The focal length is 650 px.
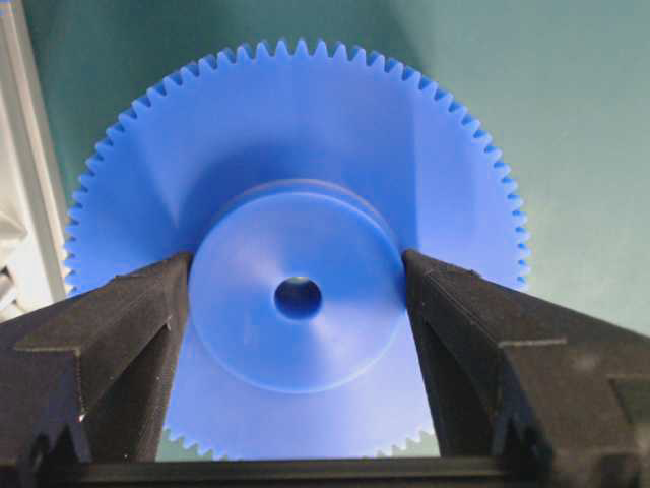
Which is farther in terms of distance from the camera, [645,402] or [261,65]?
[261,65]

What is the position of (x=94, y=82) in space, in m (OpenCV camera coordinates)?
(-0.073, -0.053, 0.217)

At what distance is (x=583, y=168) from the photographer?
0.232m

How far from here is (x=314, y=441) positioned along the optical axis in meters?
0.184

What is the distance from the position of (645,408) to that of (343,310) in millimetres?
91

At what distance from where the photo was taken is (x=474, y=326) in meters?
0.112

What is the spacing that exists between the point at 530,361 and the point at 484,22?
5.92 inches

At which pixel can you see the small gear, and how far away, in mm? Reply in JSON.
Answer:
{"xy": [295, 295], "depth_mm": 174}

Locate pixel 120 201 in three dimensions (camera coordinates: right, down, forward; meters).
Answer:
(-0.051, -0.010, 0.170)

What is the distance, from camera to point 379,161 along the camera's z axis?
0.168 meters

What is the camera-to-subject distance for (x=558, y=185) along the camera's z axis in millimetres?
234

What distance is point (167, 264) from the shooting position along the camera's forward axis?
15.3cm

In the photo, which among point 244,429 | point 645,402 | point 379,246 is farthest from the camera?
point 244,429

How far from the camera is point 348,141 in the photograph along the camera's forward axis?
0.546 ft

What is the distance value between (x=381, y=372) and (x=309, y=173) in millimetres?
58

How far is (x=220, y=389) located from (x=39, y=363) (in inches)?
3.49

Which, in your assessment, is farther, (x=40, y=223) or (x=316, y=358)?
(x=40, y=223)

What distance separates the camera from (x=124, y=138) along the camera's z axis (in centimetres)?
16.6
